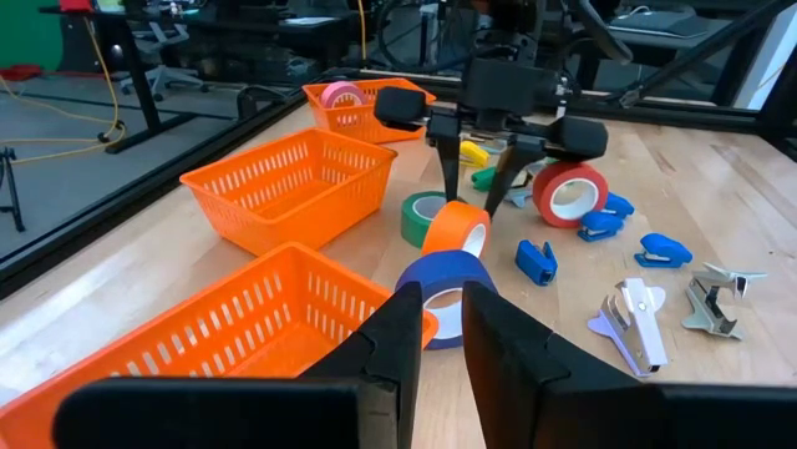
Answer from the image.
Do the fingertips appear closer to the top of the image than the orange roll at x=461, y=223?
no
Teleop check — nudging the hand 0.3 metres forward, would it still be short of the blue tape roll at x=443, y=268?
no
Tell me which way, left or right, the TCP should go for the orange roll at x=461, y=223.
right
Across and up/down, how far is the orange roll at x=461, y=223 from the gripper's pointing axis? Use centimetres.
3.0 to the right, 3.6 down
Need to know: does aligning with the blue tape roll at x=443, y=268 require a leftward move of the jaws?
no
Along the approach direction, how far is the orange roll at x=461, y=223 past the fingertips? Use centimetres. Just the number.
16.4
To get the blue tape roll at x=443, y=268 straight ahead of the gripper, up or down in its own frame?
down
